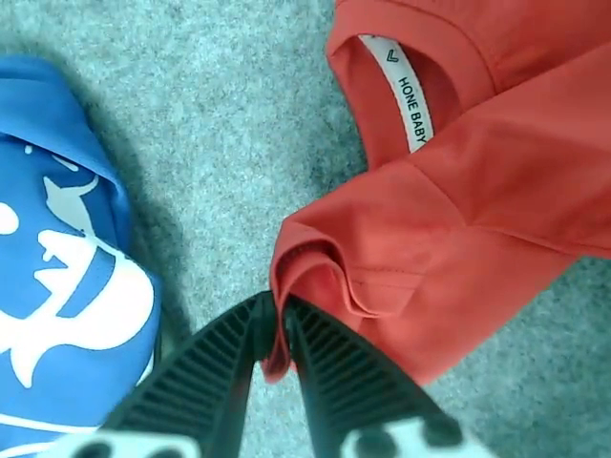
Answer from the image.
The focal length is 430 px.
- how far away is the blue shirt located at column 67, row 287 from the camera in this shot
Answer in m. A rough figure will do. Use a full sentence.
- The range from the camera to the blue shirt located at column 67, row 287 is 0.16 meters.
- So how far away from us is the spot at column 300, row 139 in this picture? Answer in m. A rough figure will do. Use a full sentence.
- The camera is separated from the spot at column 300, row 139 by 0.18 meters.
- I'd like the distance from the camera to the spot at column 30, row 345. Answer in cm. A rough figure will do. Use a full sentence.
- From the lens, the spot at column 30, row 345 is about 16 centimeters away.
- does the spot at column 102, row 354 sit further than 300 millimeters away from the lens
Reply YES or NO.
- NO
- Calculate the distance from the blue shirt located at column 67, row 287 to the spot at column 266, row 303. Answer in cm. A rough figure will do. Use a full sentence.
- distance from the blue shirt located at column 67, row 287 to the spot at column 266, row 303 is roughly 9 centimeters
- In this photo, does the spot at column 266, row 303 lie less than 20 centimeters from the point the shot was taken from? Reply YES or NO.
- YES
